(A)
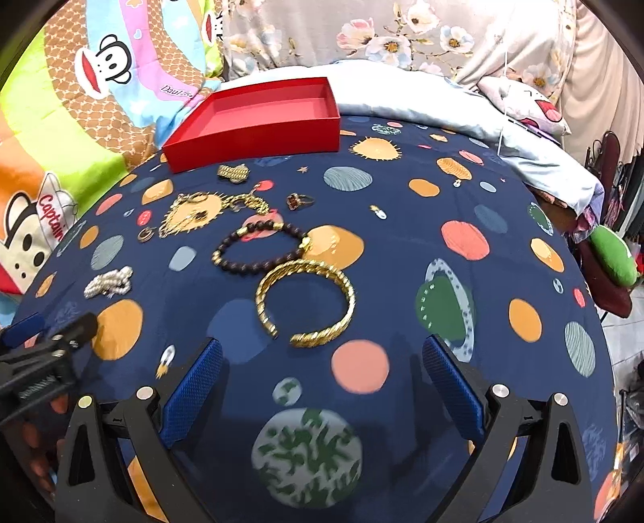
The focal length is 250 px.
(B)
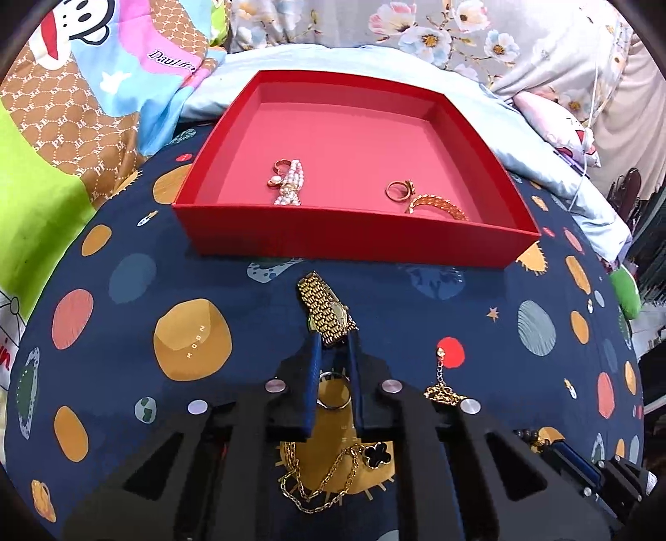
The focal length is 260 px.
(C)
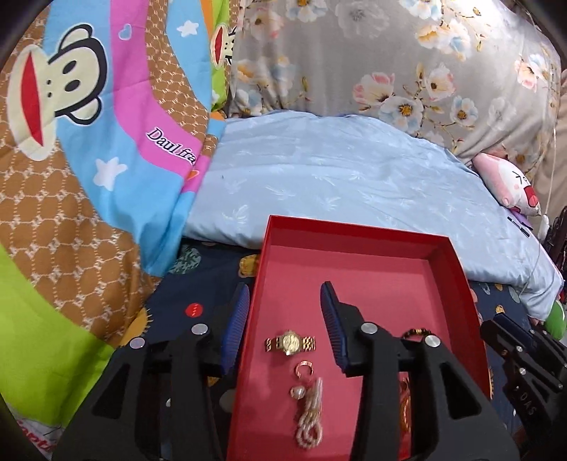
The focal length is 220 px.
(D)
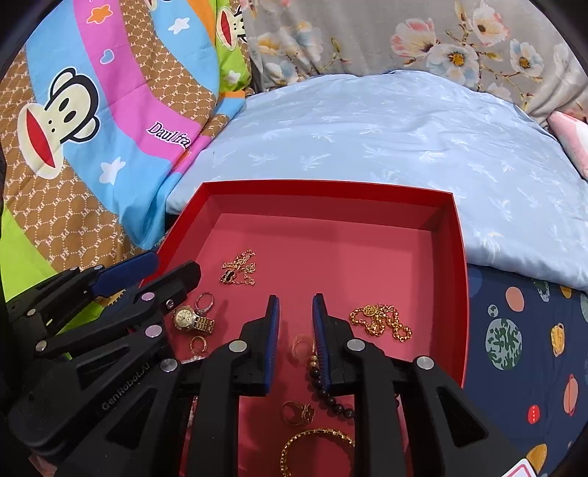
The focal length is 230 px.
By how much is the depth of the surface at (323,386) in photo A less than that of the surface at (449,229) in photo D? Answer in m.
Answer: 0.027
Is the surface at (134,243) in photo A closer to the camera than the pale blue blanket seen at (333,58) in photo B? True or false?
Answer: True
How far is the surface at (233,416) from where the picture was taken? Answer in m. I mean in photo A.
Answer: 0.104
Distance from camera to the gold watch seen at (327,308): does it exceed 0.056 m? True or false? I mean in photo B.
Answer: True
